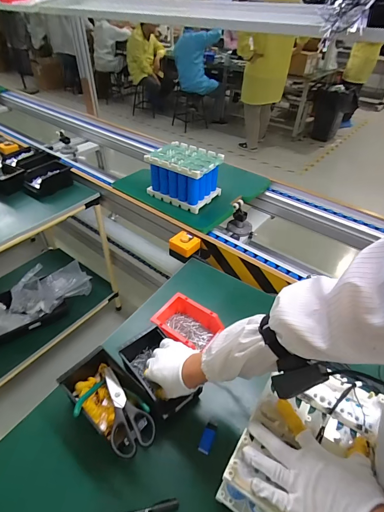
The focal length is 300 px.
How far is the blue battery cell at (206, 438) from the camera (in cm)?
56.3
